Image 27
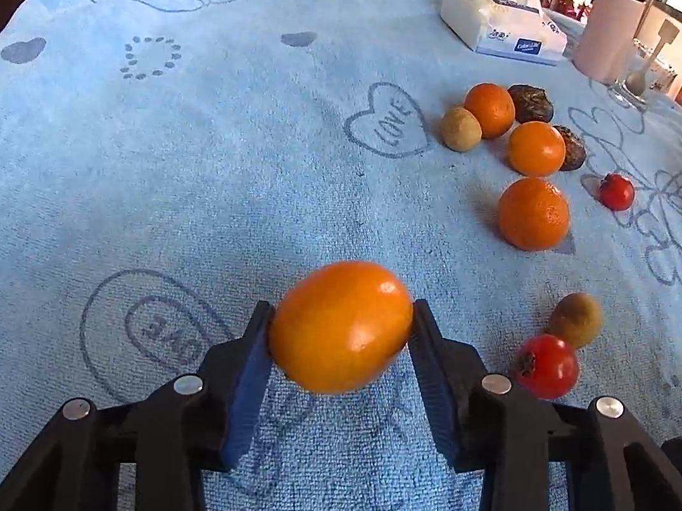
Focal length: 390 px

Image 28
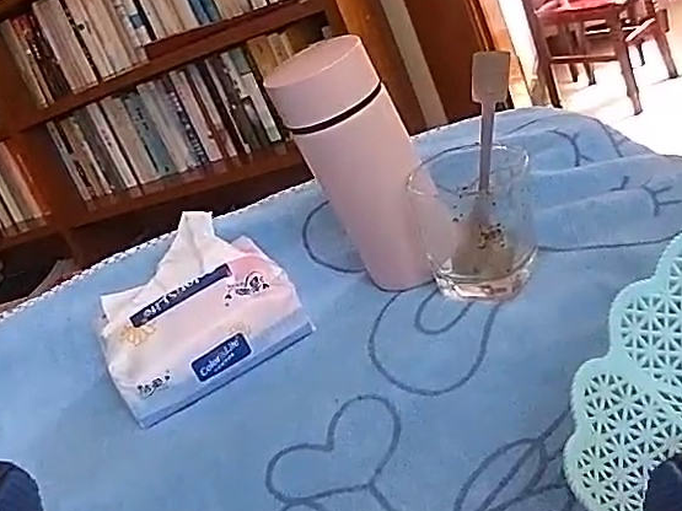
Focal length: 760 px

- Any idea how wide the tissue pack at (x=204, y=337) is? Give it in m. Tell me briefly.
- Something like 0.125 m.
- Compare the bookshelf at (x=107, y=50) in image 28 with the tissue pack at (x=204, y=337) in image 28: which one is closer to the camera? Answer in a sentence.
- The tissue pack is the nearer one.
